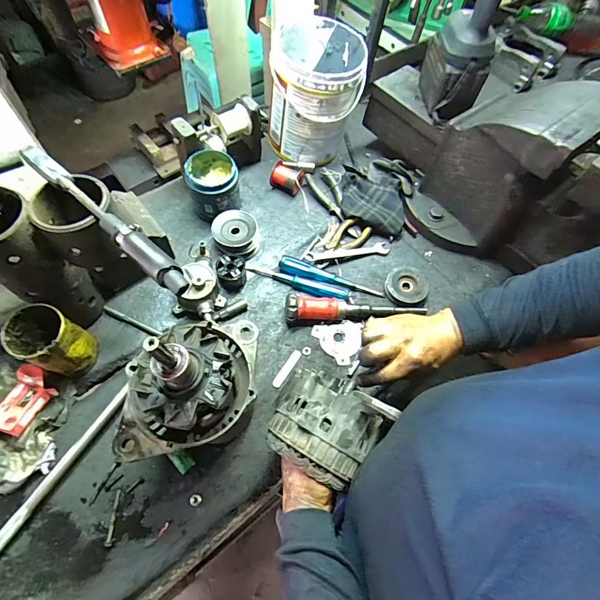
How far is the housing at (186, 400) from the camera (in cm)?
38.5
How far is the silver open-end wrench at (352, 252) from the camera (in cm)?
68.4
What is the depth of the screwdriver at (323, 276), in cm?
65.0
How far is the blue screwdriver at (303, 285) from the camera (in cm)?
64.7
